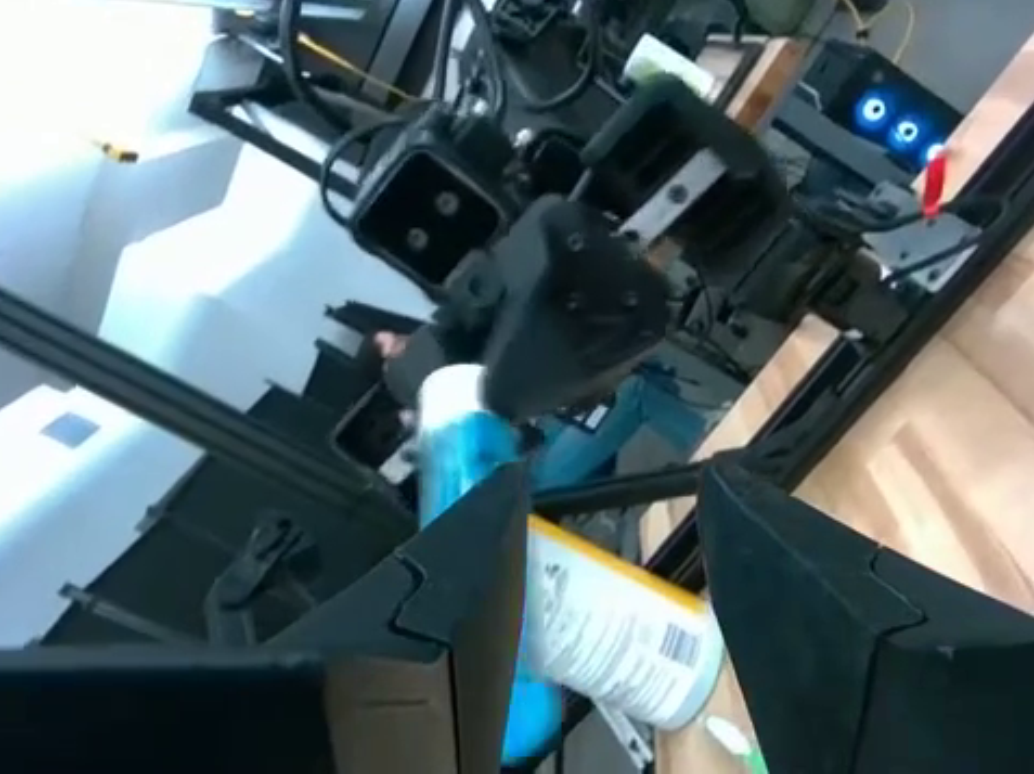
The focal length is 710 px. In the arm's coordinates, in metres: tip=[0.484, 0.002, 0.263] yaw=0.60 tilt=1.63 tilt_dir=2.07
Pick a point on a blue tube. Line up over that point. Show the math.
Blue tube: at (467, 441)
Going straight down, the gripper lands: right of the image
Gap right in the image ~ -0.023 m
Gap up in the image ~ 0.055 m
Image right, in the arm's axes = (cos(yaw), sin(yaw)) = (cos(0.60), sin(0.60)) = (0.825, 0.565)
Image up, in the arm's axes = (-sin(yaw), cos(yaw)) = (-0.565, 0.825)
Move = gap right * image right + gap up * image up = -0.023 * (0.825, 0.565) + 0.055 * (-0.565, 0.825) = (-0.050, 0.032) m
New position = tip + move = (0.484, 0.002) + (-0.050, 0.032) = (0.434, 0.034) m
Length of the move = sqrt((-0.050)**2 + 0.032**2) = 0.059 m
Lined up before the move (within 0.02 m)? 0.059 >= 0.02, so no
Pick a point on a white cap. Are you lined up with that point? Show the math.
White cap: at (454, 387)
Going straight down, the gripper lands: right of the image
Gap right in the image ~ -0.018 m
Gap up in the image ~ 0.071 m
Image right, in the arm's axes = (cos(yaw), sin(yaw)) = (cos(0.60), sin(0.60)) = (0.825, 0.565)
Image up, in the arm's axes = (-sin(yaw), cos(yaw)) = (-0.565, 0.825)
Move = gap right * image right + gap up * image up = -0.018 * (0.825, 0.565) + 0.071 * (-0.565, 0.825) = (-0.055, 0.048) m
New position = tip + move = (0.484, 0.002) + (-0.055, 0.048) = (0.429, 0.050) m
Length of the move = sqrt((-0.055)**2 + 0.048**2) = 0.073 m
Lined up (within 0.02 m)? 0.073 >= 0.02, so no
